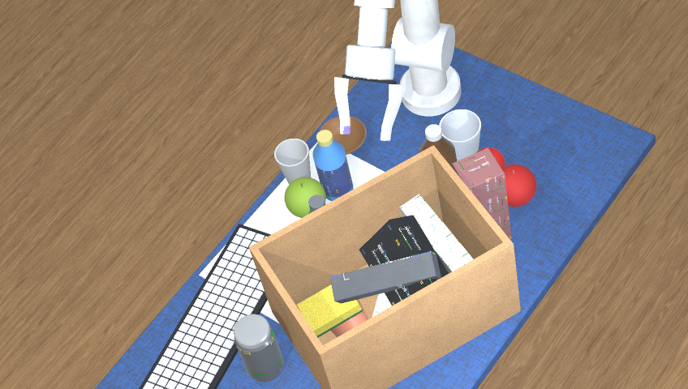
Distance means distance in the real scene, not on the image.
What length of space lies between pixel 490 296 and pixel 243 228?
0.54 meters

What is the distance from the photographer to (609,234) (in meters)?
3.79

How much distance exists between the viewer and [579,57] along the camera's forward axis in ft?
13.54

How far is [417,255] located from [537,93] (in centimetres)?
58.9

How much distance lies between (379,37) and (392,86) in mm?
91

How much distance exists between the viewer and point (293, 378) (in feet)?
9.06

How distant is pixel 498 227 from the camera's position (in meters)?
2.62

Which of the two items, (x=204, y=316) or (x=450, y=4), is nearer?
(x=204, y=316)

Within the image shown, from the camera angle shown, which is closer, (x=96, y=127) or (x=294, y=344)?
(x=294, y=344)

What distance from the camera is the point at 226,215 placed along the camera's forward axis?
157.30 inches

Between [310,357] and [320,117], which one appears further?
[320,117]

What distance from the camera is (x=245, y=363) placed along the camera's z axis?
272.8 cm

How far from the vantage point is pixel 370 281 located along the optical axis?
104.22 inches

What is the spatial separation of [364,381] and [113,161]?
66.33 inches

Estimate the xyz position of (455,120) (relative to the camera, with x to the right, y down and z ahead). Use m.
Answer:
(0.216, -0.144, 2.971)

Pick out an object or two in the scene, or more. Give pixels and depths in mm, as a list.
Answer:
- cup (462, 131): 2994 mm

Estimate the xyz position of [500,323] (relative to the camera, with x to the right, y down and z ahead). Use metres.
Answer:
(0.283, 0.233, 2.765)

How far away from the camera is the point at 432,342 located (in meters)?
2.69
